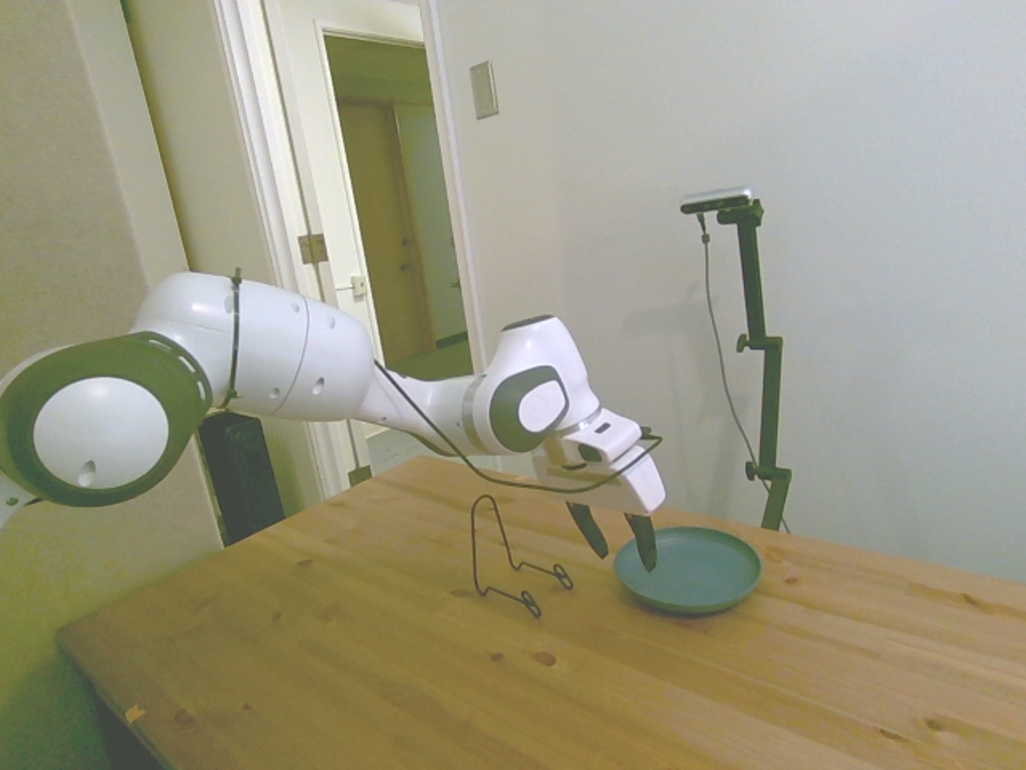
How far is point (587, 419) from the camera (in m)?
0.742
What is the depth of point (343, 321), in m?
0.538
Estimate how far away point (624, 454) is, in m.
0.718
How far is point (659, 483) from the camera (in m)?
0.728
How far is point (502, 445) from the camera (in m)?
0.668
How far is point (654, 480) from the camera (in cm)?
72.4
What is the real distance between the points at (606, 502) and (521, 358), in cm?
21.7
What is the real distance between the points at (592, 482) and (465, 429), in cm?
18.5
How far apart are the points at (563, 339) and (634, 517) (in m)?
0.230
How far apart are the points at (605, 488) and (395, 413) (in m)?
0.267
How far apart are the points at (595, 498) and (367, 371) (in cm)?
36.3
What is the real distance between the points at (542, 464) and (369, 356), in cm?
36.1
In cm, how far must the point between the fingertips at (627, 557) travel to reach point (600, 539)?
4.5
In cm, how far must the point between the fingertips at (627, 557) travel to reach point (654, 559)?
5.0
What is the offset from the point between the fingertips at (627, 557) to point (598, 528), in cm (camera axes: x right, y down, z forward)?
-3.5, -3.2, 2.5
